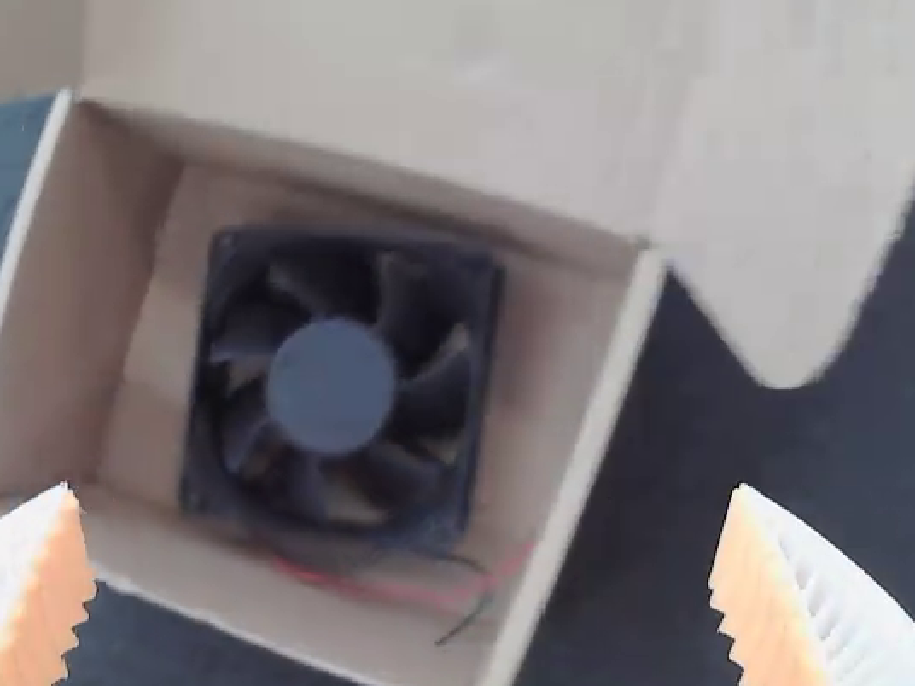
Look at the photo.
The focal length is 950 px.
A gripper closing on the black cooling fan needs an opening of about 9cm.
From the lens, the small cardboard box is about 20cm away.
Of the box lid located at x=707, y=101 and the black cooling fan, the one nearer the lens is the box lid.
